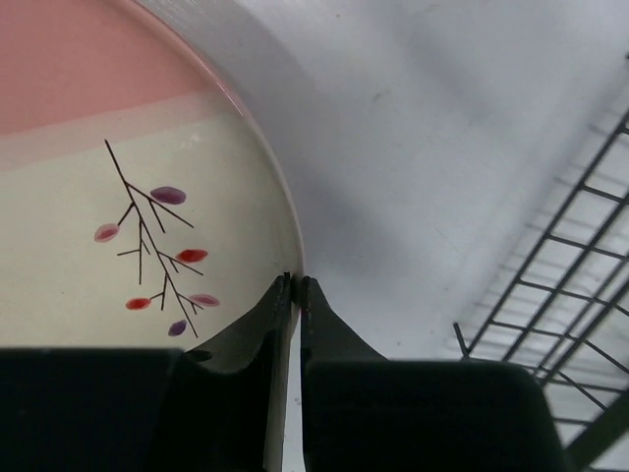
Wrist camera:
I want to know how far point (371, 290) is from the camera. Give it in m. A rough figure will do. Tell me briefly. I'd estimate 0.23m.
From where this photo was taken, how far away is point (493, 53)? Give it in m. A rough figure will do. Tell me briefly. Looks like 0.17m.
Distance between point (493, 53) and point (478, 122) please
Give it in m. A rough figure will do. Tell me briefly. They're about 0.03m apart.
